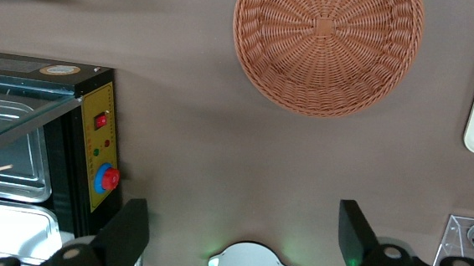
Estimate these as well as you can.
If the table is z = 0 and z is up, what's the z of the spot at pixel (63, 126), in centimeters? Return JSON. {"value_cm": 13.7}
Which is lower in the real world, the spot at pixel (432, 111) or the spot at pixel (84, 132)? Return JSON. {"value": "spot at pixel (432, 111)"}
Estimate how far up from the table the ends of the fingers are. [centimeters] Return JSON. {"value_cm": 44.0}
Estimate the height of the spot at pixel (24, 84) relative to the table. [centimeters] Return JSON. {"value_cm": 12.5}
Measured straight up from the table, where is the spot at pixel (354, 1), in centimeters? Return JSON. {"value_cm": 1.7}
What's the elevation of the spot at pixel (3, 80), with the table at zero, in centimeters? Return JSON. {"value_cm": 12.4}
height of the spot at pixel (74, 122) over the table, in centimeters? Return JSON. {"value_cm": 12.8}
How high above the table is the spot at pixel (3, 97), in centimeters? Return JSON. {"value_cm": 13.2}
